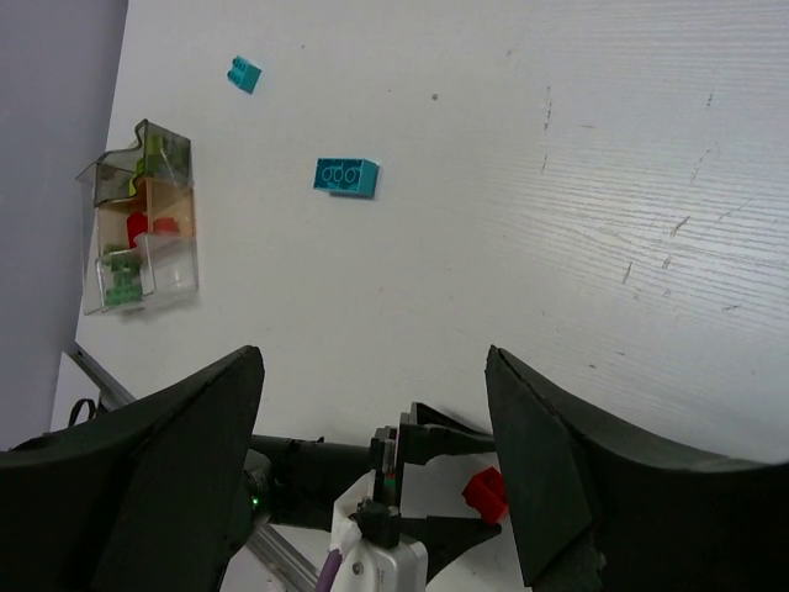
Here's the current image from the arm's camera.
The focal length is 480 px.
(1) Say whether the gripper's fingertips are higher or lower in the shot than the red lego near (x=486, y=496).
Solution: Higher.
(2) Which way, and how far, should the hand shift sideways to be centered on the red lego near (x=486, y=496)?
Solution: Right 7.3 cm.
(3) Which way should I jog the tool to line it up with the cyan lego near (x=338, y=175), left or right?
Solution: Left.
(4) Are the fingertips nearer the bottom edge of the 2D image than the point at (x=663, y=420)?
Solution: No.
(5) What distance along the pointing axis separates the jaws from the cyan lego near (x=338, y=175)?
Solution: ~31.7 cm.
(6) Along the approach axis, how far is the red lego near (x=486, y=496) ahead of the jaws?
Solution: ~3.2 cm.
